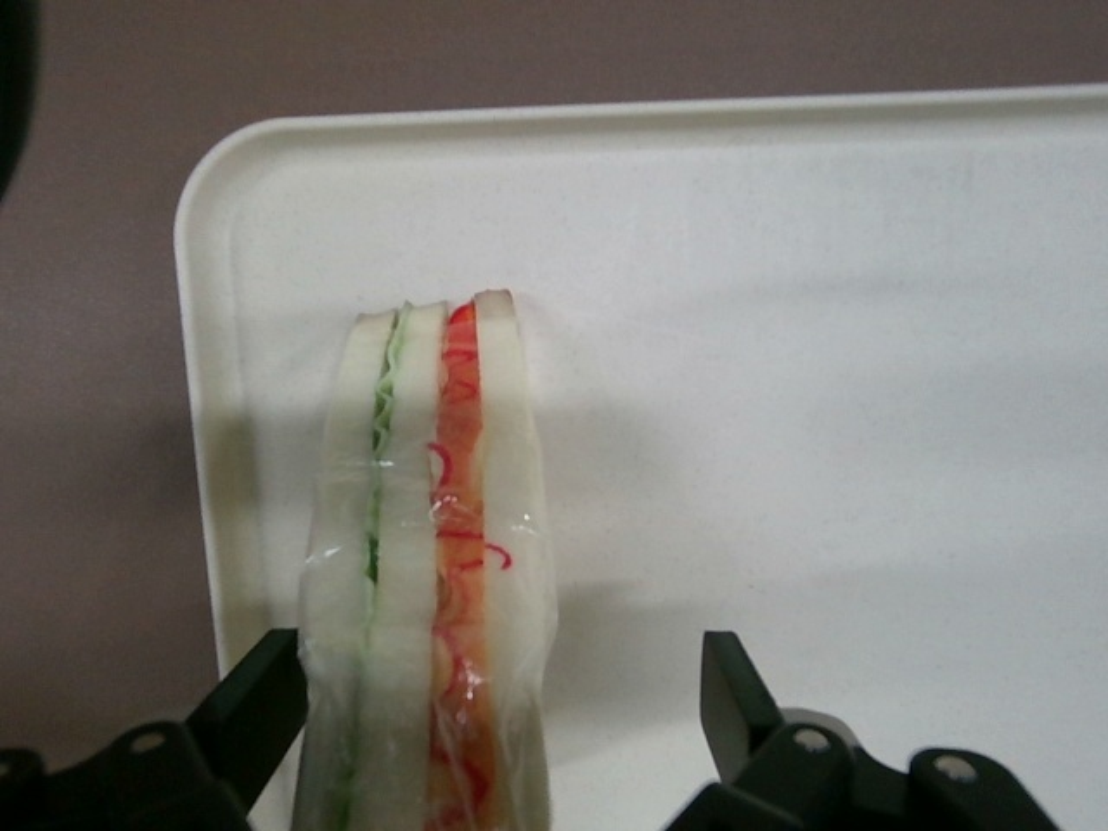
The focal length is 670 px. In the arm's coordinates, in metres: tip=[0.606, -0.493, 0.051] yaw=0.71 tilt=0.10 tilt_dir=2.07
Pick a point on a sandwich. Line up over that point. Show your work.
Sandwich: at (431, 572)
Going straight down, the gripper lands at: (508, 639)
Gap right in the picture ~ -0.015 m
Gap up in the picture ~ 0.024 m
Picture right, in the arm's axes = (cos(yaw), sin(yaw)) = (cos(0.71), sin(0.71)) = (0.758, 0.652)
Picture up, in the arm's axes = (-sin(yaw), cos(yaw)) = (-0.652, 0.758)
Move = gap right * picture right + gap up * picture up = -0.015 * (0.758, 0.652) + 0.024 * (-0.652, 0.758) = (-0.027, 0.008) m
Goal = tip + move = (0.606, -0.493) + (-0.027, 0.008) = (0.579, -0.485) m
Distance to move = sqrt((-0.027)**2 + 0.008**2) = 0.028 m
Lined up already (within 0.02 m)? 0.028 >= 0.02, so no
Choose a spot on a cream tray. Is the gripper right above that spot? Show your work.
Cream tray: at (779, 345)
Going straight down, the gripper lands at: (508, 639)
Gap right in the picture ~ 0.082 m
Gap up in the picture ~ 0.072 m
Picture right, in the arm's axes = (cos(yaw), sin(yaw)) = (cos(0.71), sin(0.71)) = (0.758, 0.652)
Picture up, in the arm's axes = (-sin(yaw), cos(yaw)) = (-0.652, 0.758)
Move = gap right * picture right + gap up * picture up = 0.082 * (0.758, 0.652) + 0.072 * (-0.652, 0.758) = (0.015, 0.108) m
Goal = tip + move = (0.606, -0.493) + (0.015, 0.108) = (0.621, -0.385) m
Distance to move = sqrt(0.015**2 + 0.108**2) = 0.109 m
Lined up (within 0.02 m)? 0.109 >= 0.02, so no
